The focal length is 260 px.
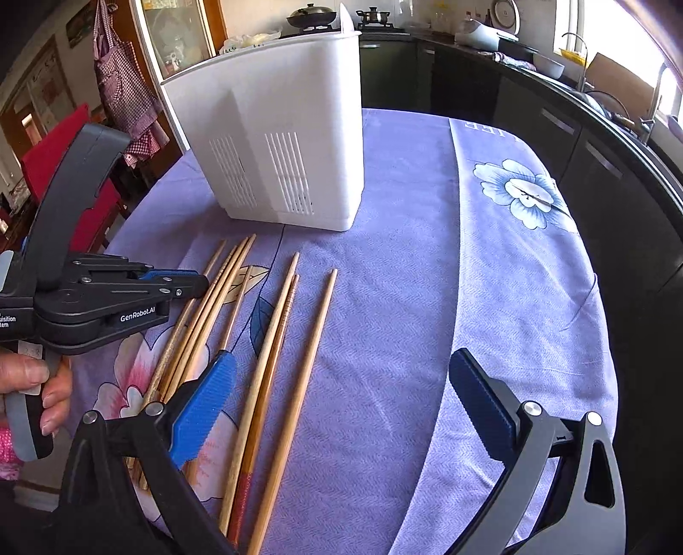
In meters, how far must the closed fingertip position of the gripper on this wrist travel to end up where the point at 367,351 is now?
0.041

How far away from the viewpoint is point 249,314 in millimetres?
188

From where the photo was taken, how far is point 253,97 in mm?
126

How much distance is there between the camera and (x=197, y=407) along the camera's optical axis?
0.073m

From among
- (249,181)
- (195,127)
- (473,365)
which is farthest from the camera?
(249,181)

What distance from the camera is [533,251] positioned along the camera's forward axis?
7.67 inches

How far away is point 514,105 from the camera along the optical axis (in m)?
0.567

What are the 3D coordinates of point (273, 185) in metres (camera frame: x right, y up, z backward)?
(-0.052, 0.076, -0.193)

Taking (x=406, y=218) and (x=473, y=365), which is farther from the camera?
(x=406, y=218)

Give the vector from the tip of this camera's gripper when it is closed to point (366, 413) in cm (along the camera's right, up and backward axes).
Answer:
(1.5, -4.2, -1.5)

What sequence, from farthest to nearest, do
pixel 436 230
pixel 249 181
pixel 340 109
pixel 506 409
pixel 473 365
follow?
pixel 436 230, pixel 249 181, pixel 340 109, pixel 473 365, pixel 506 409

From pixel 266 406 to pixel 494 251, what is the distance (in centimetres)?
21.6

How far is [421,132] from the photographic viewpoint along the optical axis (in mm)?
322

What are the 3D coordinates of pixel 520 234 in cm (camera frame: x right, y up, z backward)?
(17.5, 4.6, -20.7)

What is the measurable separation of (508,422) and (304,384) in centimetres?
12.1

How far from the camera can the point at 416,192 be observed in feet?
0.809

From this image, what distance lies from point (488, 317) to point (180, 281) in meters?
0.224

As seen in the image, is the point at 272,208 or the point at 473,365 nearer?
the point at 473,365

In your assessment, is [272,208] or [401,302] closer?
[401,302]

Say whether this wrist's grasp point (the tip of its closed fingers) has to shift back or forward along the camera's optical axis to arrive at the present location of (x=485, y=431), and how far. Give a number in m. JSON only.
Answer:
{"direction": "back", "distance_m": 0.058}

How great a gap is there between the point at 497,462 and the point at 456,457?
3.1 centimetres

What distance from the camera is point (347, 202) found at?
194 mm

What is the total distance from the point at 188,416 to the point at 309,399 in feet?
0.315

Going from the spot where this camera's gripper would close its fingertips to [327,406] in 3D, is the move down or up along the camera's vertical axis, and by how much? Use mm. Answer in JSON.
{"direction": "down", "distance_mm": 39}

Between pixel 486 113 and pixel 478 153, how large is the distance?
0.757m

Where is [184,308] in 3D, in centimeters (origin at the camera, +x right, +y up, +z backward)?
(-13.0, -2.2, -19.3)

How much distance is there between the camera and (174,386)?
0.506 ft
